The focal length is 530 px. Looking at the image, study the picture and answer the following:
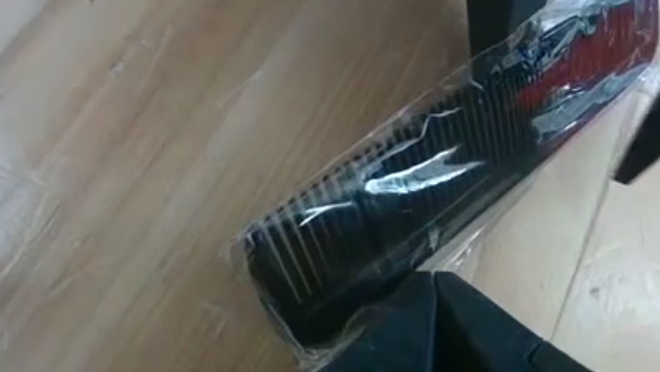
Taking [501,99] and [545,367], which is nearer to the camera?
[545,367]

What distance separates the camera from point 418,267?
111 mm

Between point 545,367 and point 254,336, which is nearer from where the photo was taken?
point 545,367

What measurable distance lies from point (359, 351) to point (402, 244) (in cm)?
4.0

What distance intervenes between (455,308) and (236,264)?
0.05 m

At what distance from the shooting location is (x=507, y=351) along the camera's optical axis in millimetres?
68

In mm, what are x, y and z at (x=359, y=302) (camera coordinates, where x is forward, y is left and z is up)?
(106, -6, -23)

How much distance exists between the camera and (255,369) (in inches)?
4.34

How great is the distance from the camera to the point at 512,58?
4.34 inches

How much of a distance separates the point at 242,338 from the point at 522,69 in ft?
0.27

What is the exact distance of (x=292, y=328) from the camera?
103 millimetres

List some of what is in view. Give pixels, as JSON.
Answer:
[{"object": "clear wrapper", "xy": [456, 163]}]

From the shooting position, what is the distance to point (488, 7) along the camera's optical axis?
0.11m

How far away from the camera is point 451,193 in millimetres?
110

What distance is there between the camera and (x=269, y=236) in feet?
0.33

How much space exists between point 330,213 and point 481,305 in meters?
0.03

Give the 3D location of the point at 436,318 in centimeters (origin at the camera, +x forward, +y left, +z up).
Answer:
(8.4, -1.7, -2.1)
